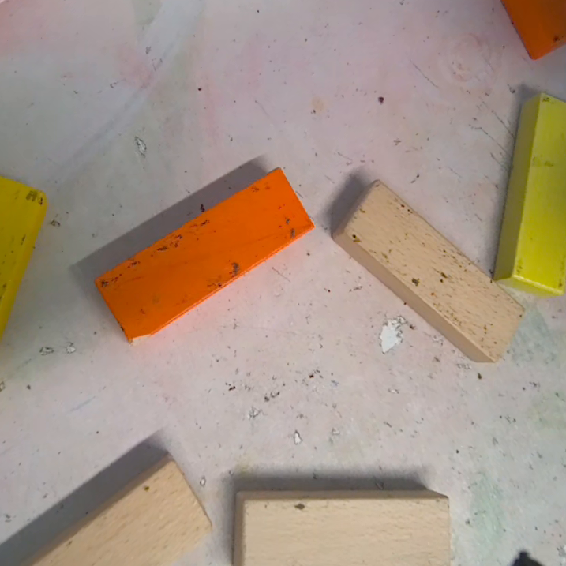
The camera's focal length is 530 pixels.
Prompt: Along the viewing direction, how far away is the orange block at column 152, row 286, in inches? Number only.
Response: 8.1

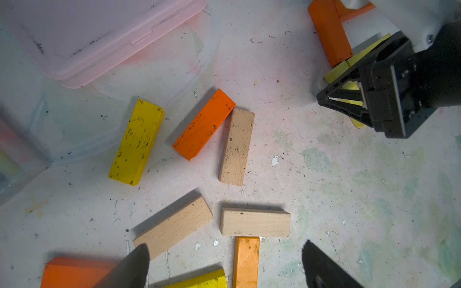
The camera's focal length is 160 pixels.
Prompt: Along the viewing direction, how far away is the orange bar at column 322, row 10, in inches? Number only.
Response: 8.8

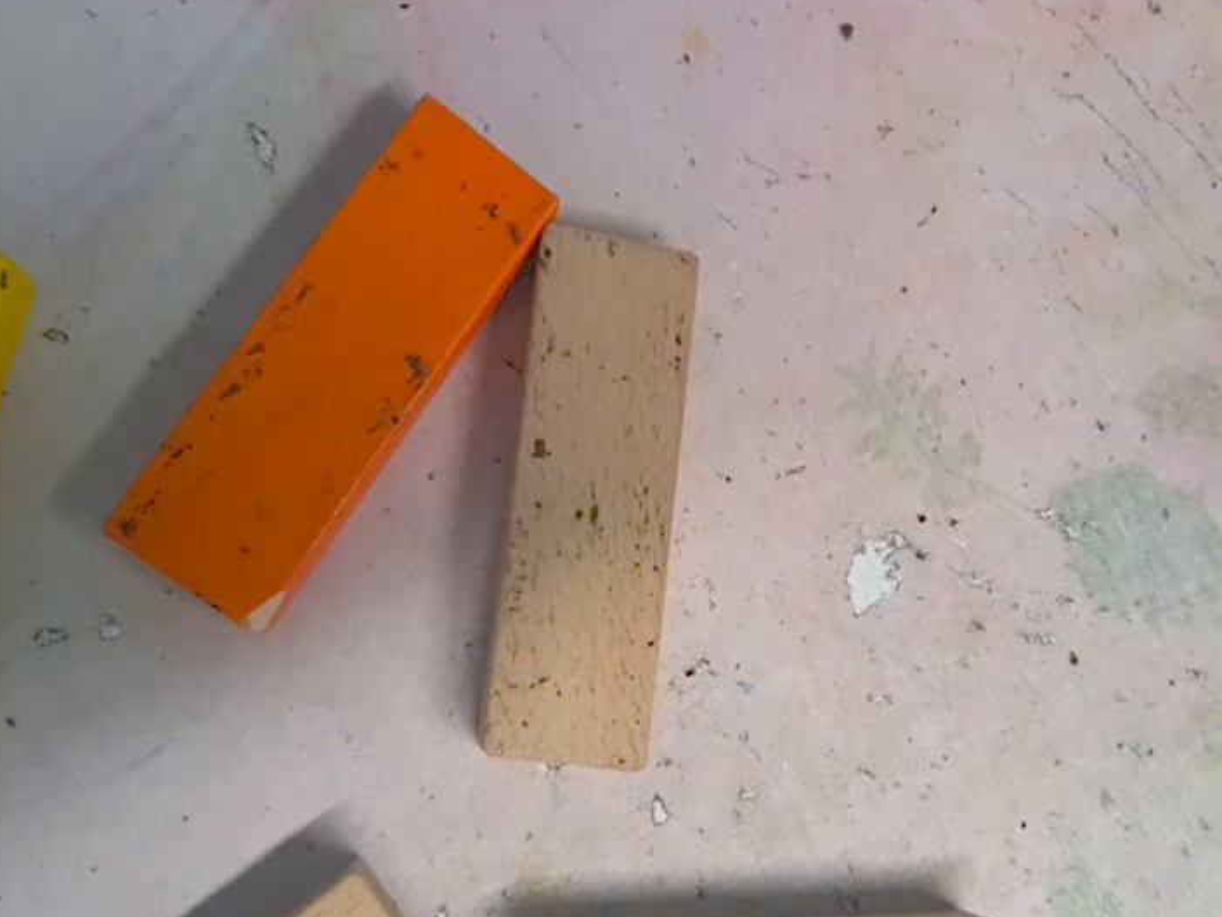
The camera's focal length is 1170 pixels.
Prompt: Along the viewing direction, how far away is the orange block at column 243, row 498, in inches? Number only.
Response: 7.5

